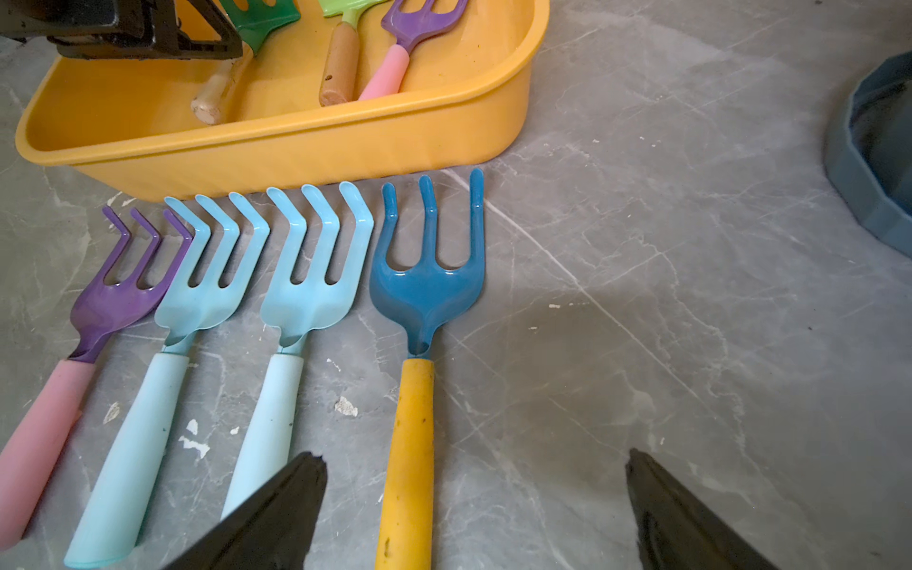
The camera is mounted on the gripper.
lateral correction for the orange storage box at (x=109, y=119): 28.3 centimetres to the left
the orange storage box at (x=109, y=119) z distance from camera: 25.4 centimetres
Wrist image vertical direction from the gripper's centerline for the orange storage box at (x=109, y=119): Up
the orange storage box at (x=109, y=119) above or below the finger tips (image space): Above
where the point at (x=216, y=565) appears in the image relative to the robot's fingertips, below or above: Below
